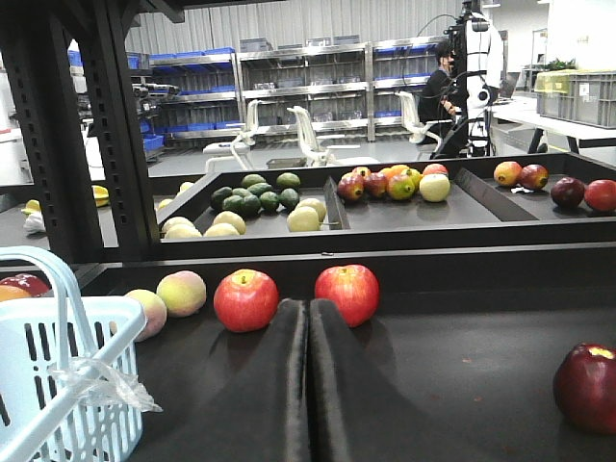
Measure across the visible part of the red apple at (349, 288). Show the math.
True span ≈ 9.5 cm
Opposite edges: (326, 269), (375, 310)
Span in pixels = √((375 - 326)² + (310 - 269)²) = 64 px
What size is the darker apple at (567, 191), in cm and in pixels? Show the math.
True span ≈ 7.6 cm
Opposite edges: (567, 177), (567, 208)
Span in pixels = 208 - 177 = 31 px
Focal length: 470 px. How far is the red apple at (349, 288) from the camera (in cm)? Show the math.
Distance = focal length × true span / span in pixels = 470 × 9.5 / 64 = 69.8 cm
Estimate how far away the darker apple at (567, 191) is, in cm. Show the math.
Distance = focal length × true span / span in pixels = 470 × 7.6 / 31 = 115.2 cm
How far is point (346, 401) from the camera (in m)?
0.074
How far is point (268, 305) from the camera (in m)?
0.711
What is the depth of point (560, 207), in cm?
120.2
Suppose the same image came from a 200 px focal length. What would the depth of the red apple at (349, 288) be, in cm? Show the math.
Distance = focal length × true span / span in pixels = 200 × 9.5 / 64 = 29.7 cm
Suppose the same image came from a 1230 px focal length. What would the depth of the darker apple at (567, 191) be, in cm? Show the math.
Distance = focal length × true span / span in pixels = 1230 × 7.6 / 31 = 301.5 cm
